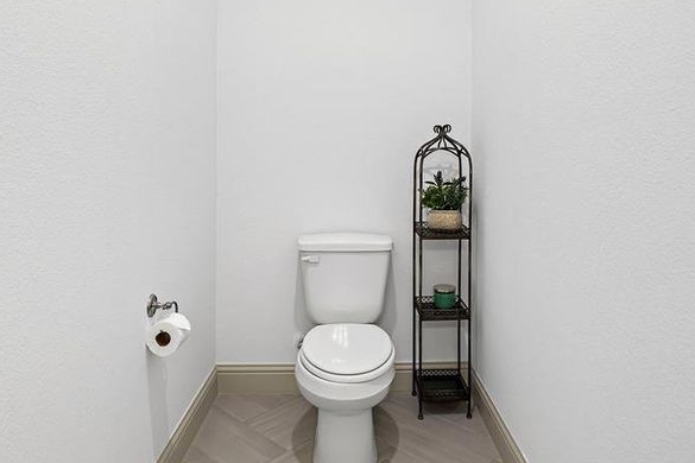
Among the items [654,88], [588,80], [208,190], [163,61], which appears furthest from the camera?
[208,190]

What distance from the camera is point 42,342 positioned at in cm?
104

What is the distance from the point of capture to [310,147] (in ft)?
7.68

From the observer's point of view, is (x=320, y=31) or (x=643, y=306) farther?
(x=320, y=31)

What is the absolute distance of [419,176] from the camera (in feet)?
7.54

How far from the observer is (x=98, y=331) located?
1265 millimetres

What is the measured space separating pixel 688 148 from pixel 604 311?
1.38 ft

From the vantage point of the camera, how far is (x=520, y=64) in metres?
1.62

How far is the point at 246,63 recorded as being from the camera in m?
2.32

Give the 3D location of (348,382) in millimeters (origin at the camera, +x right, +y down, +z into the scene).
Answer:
(6, 479, 1694)

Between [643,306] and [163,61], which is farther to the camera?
[163,61]

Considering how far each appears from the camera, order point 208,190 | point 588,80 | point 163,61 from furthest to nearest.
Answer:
point 208,190 → point 163,61 → point 588,80

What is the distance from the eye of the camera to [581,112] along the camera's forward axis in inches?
46.7

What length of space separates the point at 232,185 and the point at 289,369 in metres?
0.87

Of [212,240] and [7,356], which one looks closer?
[7,356]

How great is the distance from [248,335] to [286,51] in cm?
128

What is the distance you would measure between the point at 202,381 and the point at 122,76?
132cm

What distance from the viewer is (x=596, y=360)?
1134 mm

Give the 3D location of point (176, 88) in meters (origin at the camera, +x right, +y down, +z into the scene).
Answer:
(-0.58, -0.49, 1.79)

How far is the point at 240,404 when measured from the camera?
2.35m

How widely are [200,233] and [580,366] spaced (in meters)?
1.48

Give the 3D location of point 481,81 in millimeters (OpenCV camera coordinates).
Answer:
(553, -619, 2116)

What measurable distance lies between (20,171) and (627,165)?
1128 millimetres
